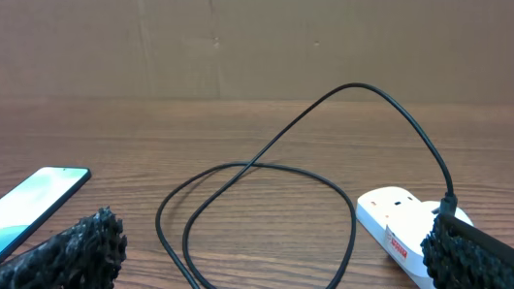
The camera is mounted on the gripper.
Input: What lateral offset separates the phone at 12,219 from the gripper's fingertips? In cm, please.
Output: 29.4 left
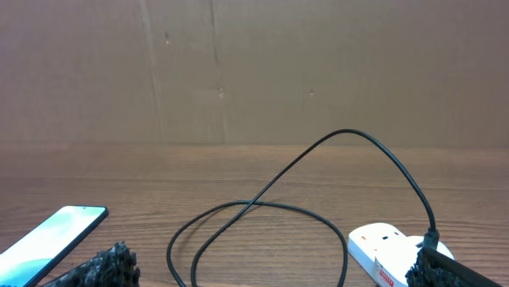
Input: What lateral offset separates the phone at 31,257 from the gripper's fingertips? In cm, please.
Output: 29.3 left
